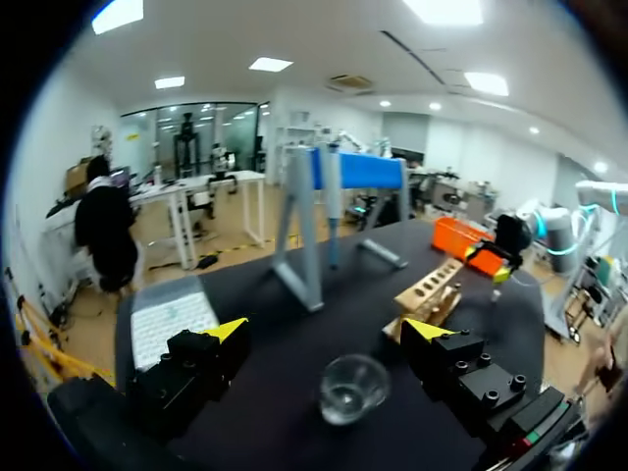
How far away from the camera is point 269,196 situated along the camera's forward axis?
384.1cm

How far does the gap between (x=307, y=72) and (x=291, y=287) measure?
13.879 ft

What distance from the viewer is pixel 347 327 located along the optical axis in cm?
33.7

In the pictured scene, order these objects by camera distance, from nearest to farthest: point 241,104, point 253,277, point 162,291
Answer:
point 162,291, point 253,277, point 241,104

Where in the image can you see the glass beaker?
(352, 388)

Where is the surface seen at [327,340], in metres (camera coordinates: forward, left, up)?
(0.309, -0.005, -0.150)

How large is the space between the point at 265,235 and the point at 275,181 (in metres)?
2.819

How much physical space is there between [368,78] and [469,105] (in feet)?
6.793

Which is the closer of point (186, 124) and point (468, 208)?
point (186, 124)

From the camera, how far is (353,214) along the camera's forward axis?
10.709 ft

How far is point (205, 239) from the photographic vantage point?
211.1 cm

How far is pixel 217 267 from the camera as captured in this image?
170.1 cm

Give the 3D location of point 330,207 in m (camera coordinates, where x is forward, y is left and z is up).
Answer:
(0.315, -0.009, 0.058)

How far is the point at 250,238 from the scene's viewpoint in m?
2.254

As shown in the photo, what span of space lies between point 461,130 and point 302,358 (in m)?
5.859

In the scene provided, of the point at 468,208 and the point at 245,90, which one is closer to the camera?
the point at 468,208

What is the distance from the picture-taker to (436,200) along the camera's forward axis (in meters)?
3.716

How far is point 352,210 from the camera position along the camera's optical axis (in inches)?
122.38
